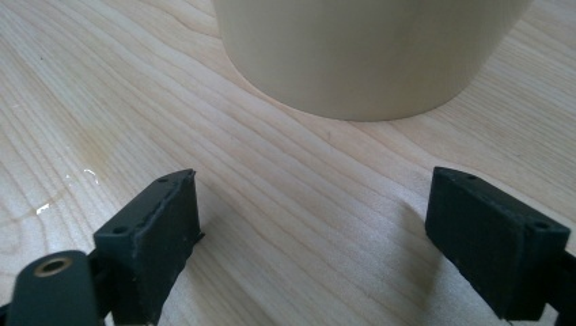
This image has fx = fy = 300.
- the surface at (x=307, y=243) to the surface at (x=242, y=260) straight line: 22 mm
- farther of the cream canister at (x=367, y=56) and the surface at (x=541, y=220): the cream canister at (x=367, y=56)
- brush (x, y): no brush visible
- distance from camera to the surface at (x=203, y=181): 110 mm
